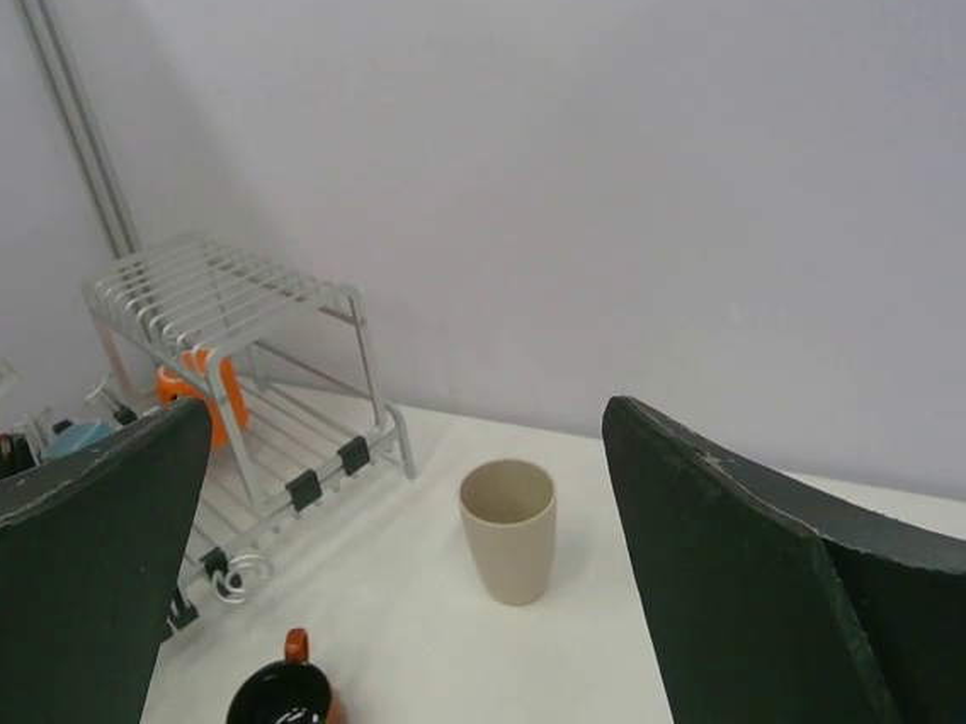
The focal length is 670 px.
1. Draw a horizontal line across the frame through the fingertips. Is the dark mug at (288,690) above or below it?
Below
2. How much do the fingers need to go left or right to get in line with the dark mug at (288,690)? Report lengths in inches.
Left by 3.6 inches
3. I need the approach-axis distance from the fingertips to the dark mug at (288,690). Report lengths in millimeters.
21 millimeters
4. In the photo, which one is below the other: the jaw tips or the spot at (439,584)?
The spot at (439,584)
